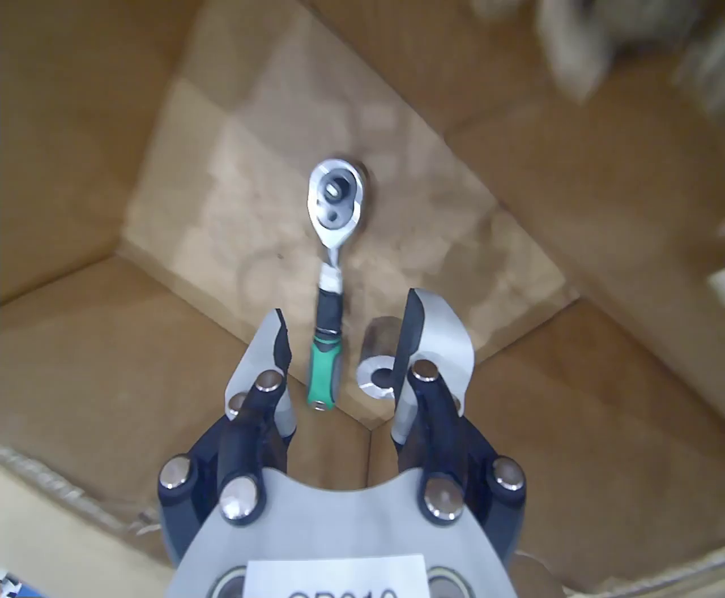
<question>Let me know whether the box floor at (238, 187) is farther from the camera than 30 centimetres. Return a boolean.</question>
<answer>False</answer>
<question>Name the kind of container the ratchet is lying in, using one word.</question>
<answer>Box</answer>
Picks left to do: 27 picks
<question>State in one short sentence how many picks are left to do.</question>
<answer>There are 27 picks left to do.</answer>
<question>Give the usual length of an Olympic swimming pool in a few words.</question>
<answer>50 metres</answer>
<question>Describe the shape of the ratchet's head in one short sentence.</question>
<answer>The ratchet's head is a rounded teardrop that narrows towards the handle.</answer>
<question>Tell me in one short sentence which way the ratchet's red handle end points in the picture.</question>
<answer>The handle end is green rather than red, and it points towards the bottom of the picture.</answer>
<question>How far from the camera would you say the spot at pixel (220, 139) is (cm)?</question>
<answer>Roughly 16.8 centimetres</answer>
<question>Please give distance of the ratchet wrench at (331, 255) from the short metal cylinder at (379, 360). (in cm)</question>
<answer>Roughly 9.9 centimetres</answer>
